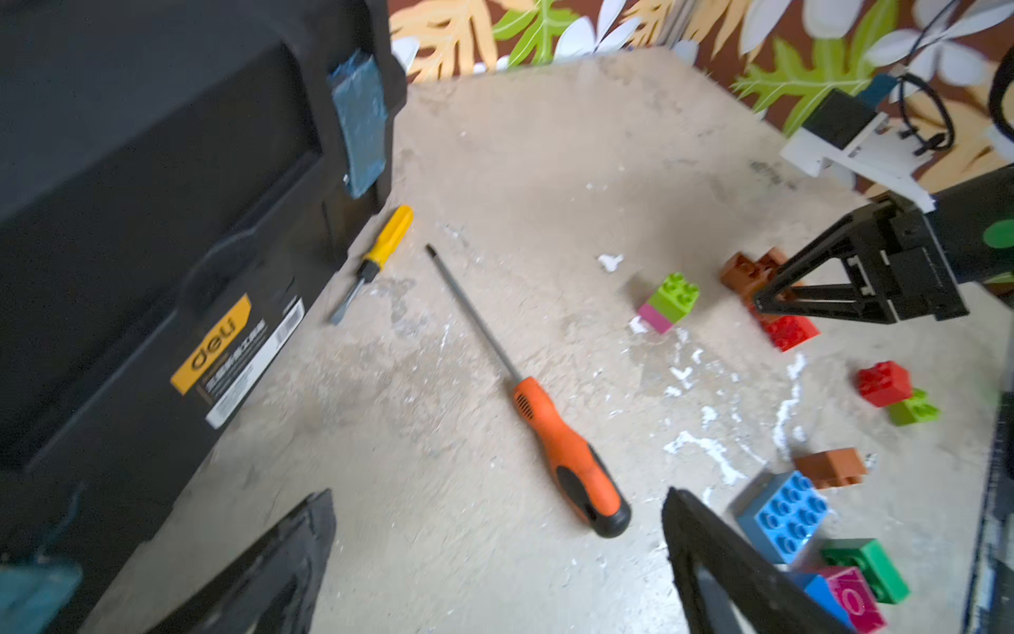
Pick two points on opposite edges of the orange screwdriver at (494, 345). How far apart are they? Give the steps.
Physical size ~ 25.7 cm
Edge pixels: (427, 244), (620, 534)
Apparent size = sqrt((620 - 427)**2 + (534 - 244)**2) = 348 px
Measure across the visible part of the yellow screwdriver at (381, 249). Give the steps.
Physical size ~ 12.4 cm
Edge pixels: (332, 324), (410, 207)
Apparent size = sqrt((410 - 332)**2 + (324 - 207)**2) = 141 px
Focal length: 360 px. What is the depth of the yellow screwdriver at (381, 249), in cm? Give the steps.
Distance = focal length * physical size / apparent size = 360 * 12.4 / 141 = 31.7 cm
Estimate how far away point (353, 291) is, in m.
0.278
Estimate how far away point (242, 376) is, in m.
0.212
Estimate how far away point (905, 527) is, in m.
0.300
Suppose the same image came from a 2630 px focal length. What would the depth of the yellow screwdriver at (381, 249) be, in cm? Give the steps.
Distance = focal length * physical size / apparent size = 2630 * 12.4 / 141 = 231.3 cm
